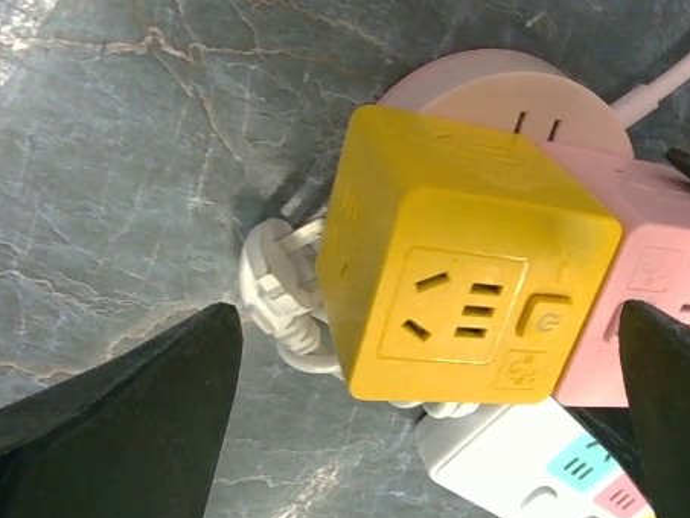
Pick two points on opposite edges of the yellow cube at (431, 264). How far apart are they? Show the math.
Physical span: about 7.3 cm
Edge pixels: (323, 242), (593, 299)
Span in pixels = sqrt((593 - 323)^2 + (299 - 242)^2) = 276 px
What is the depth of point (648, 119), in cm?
25.4
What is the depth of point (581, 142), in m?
0.21
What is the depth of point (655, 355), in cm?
12.4
